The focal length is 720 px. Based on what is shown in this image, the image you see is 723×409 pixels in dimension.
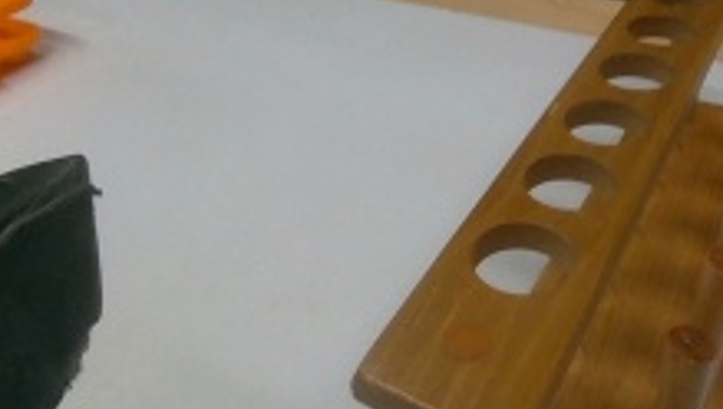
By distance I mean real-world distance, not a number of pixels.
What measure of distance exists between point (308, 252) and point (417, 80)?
14.1 centimetres

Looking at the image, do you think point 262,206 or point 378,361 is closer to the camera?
point 378,361

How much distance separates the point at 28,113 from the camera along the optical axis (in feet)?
1.358

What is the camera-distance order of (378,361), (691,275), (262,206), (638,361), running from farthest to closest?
1. (262,206)
2. (691,275)
3. (638,361)
4. (378,361)

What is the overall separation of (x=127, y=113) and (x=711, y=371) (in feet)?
1.089

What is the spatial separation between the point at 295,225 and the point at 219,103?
119 millimetres

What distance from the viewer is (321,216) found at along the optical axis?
12.35 inches

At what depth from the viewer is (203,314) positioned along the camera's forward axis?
277 mm

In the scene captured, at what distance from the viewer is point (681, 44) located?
22.5cm

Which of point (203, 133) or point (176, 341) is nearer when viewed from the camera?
point (176, 341)

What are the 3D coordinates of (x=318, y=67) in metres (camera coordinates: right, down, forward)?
(-0.025, -0.081, 0.417)

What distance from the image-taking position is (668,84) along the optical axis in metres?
0.209

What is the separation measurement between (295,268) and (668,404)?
16.1 centimetres

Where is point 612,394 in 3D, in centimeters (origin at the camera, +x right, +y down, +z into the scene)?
(7.3, 5.5, 21.4)

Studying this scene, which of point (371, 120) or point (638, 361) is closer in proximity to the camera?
point (638, 361)

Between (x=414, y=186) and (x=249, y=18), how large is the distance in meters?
0.224

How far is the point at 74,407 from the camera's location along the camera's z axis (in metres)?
0.251

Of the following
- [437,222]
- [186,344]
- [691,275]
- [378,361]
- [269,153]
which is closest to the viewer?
[378,361]

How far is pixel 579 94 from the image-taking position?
20.9 centimetres

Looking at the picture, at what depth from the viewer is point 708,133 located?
0.301 metres

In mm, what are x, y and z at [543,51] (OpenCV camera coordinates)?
(104, -88, 402)

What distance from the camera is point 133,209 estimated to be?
332 millimetres

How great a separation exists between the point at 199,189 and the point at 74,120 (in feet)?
0.373
